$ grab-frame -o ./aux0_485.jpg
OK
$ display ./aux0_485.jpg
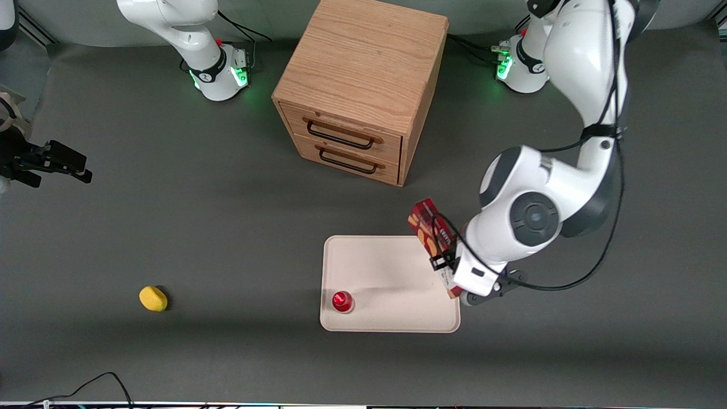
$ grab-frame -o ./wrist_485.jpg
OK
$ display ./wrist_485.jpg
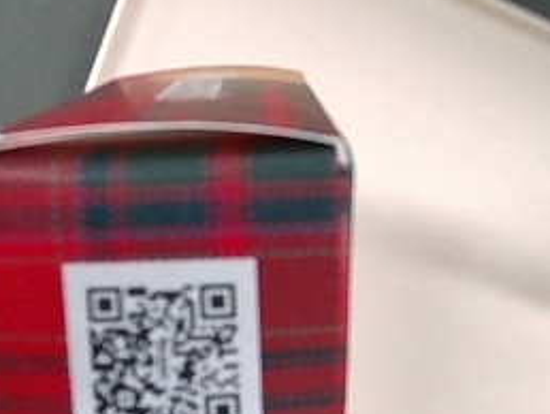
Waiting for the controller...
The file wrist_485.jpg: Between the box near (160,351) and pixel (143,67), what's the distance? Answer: 10.6 inches
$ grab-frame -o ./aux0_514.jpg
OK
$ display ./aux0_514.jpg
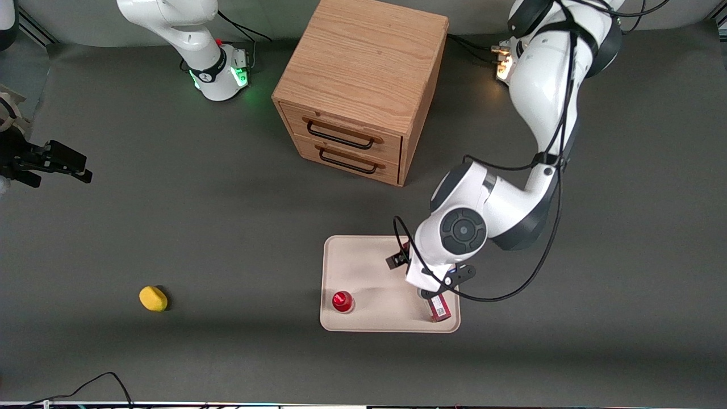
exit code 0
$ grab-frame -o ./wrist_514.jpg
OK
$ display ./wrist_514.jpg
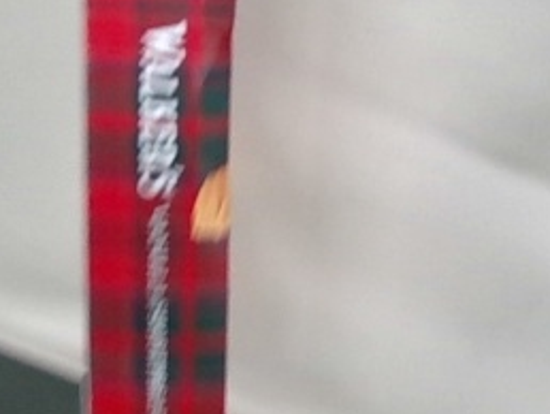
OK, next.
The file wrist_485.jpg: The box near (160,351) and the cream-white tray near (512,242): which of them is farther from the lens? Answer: the cream-white tray
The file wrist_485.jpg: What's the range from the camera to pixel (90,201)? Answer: 3.6 inches
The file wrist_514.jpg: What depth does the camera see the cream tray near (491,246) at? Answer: 13.2 inches
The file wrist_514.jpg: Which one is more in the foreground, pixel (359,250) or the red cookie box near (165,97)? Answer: the red cookie box near (165,97)
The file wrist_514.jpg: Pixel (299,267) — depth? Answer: 13.0 inches
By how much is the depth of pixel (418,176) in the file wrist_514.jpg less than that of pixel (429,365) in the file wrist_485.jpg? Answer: 2.8 inches
